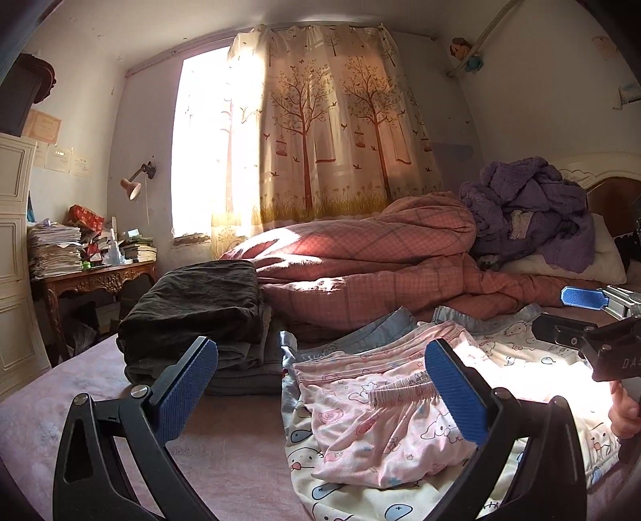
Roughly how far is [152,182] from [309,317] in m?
1.592

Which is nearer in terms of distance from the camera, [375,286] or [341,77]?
[375,286]

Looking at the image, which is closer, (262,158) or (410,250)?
(410,250)

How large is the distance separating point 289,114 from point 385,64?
0.876 m

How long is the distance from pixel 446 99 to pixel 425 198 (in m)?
1.554

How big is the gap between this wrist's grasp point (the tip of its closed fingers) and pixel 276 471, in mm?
171

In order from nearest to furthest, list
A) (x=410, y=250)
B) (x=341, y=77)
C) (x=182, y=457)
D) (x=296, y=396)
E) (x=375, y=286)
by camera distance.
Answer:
(x=182, y=457)
(x=296, y=396)
(x=375, y=286)
(x=410, y=250)
(x=341, y=77)

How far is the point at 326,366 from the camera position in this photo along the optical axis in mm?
334

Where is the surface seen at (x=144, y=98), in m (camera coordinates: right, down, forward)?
(-1.457, -1.406, 1.284)

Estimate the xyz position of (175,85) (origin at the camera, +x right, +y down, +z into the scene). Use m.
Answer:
(-1.144, -1.443, 1.298)

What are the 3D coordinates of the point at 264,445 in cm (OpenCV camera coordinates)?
(-6.0, 19.4, 21.2)

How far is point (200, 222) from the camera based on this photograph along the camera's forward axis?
4.721 ft

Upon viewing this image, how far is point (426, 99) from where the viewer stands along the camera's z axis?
140.2 cm

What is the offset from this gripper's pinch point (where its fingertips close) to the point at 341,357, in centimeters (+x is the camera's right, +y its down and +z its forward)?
(3.4, 10.0, 22.2)

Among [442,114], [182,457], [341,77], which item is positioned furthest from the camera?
[442,114]

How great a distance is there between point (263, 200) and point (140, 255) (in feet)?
2.788

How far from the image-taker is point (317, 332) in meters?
0.522

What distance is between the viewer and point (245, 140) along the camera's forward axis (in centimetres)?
128.3

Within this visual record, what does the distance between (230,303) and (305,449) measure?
0.963ft

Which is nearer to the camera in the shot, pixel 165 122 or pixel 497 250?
pixel 497 250

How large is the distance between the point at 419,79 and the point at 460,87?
42.8cm

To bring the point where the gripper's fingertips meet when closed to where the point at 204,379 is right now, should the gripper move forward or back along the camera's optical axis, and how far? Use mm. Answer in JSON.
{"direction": "back", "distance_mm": 41}

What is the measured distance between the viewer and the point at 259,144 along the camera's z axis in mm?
1305

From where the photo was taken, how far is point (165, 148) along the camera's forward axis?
53.06 inches

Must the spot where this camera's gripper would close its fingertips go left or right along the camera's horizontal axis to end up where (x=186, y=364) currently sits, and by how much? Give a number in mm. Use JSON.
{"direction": "left", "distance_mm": 52}

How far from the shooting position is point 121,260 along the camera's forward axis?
105.0 cm

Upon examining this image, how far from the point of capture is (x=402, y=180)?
1.417 m
